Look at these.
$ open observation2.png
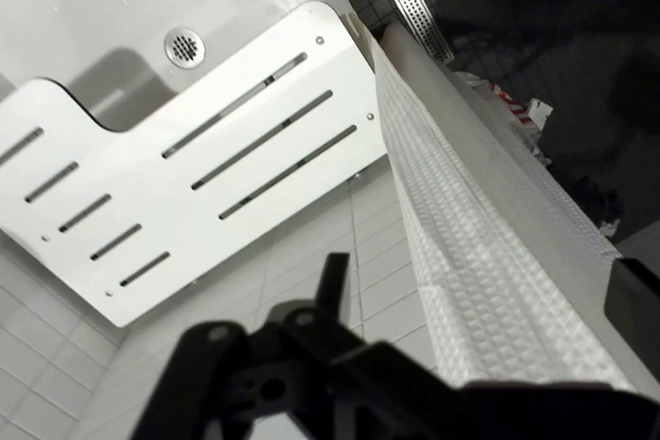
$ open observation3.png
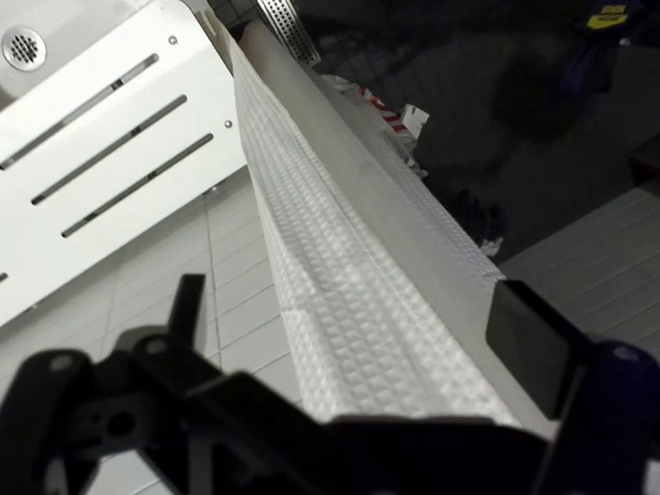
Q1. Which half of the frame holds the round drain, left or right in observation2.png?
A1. left

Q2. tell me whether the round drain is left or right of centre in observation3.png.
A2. left

